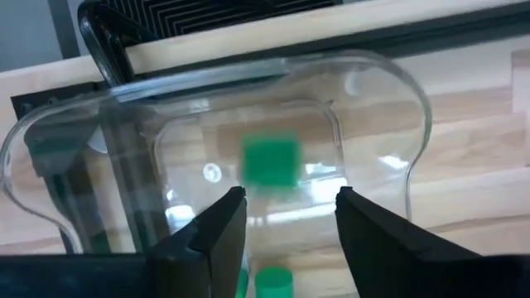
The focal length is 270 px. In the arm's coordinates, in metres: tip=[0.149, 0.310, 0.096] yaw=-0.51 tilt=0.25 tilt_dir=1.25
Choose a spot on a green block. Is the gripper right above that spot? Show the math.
Green block: pixel (271, 150)
Where the gripper would land: (287, 163)
Gap right in the image ≈ -0.013 m
Gap up in the image ≈ 0.010 m
Image right, in the arm's axes = (cos(yaw), sin(yaw)) = (cos(-0.51), sin(-0.51)) = (0.873, -0.488)
Image up, in the arm's axes = (-sin(yaw), cos(yaw)) = (0.488, 0.873)
Move = gap right · image right + gap up · image up = -0.013 · (0.873, -0.488) + 0.010 · (0.488, 0.873) = (-0.006, 0.015) m
Goal = tip + move = (0.149, 0.310) + (-0.006, 0.015) = (0.143, 0.325) m
Distance to move = √((-0.006)² + 0.015²) = 0.016 m
Lined up (within 0.02 m)? 0.016 < 0.02, so yes
